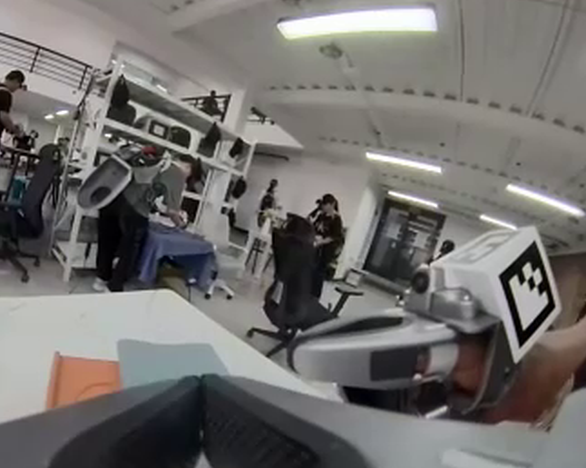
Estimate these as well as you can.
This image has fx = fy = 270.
Between the surface at (x=274, y=399) and the surface at (x=42, y=381), the one more in the foreground is the surface at (x=274, y=399).
The 3D distance between the surface at (x=106, y=95) and the surface at (x=256, y=91) comes to 272.2 centimetres.
Relative to the camera, the surface at (x=256, y=91) sits at a depth of 399.9 centimetres.
Of the surface at (x=106, y=95) and the surface at (x=158, y=369), the one sitting further away is the surface at (x=106, y=95).
Relative to the camera, the surface at (x=365, y=318) sits at a depth of 21.0 centimetres.
